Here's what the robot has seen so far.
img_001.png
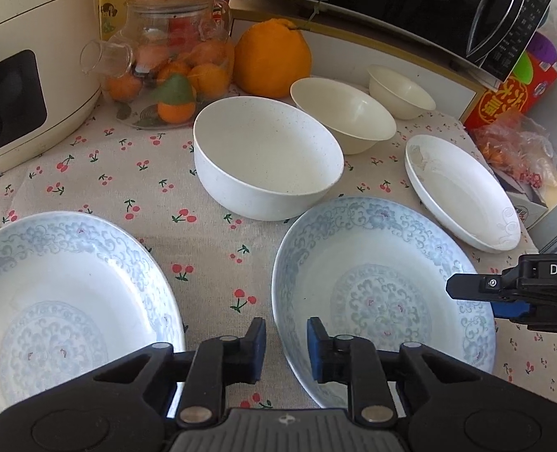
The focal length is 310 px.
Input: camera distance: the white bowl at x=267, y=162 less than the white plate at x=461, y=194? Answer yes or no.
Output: yes
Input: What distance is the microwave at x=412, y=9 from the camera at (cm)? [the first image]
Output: 32.3
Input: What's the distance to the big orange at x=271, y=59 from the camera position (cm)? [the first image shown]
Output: 29.2
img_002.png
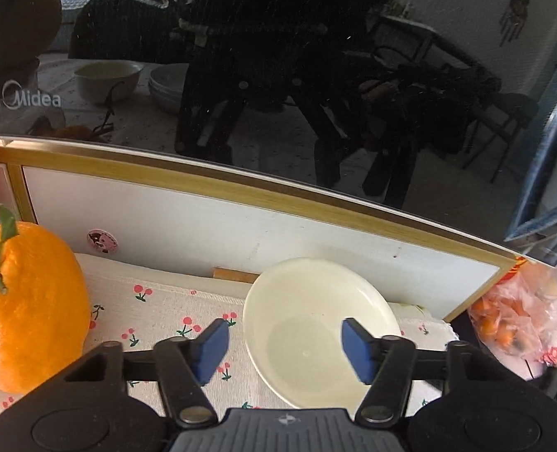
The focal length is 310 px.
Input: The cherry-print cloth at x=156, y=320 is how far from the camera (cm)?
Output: 19.5
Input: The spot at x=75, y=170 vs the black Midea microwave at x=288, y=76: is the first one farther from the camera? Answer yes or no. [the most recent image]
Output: yes
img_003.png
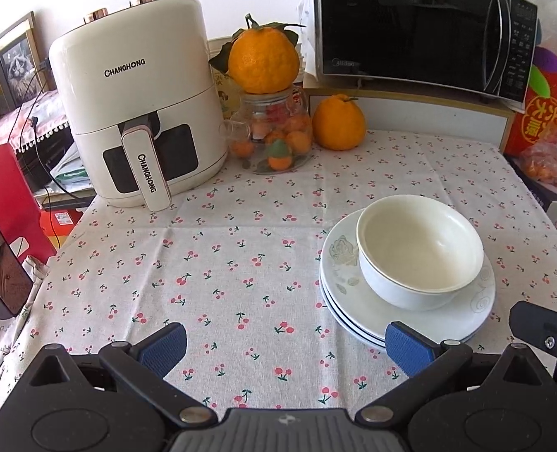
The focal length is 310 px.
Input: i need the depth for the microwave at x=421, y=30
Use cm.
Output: 43.0
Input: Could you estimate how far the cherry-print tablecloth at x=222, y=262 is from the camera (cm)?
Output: 34.3
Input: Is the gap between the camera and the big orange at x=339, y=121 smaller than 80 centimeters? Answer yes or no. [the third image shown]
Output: yes
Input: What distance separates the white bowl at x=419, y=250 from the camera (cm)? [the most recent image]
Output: 27.6
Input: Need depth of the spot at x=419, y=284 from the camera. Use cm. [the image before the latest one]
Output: 29.1
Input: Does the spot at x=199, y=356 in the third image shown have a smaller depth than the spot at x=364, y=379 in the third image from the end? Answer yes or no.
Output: no
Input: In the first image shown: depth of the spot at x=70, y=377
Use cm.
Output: 12.6
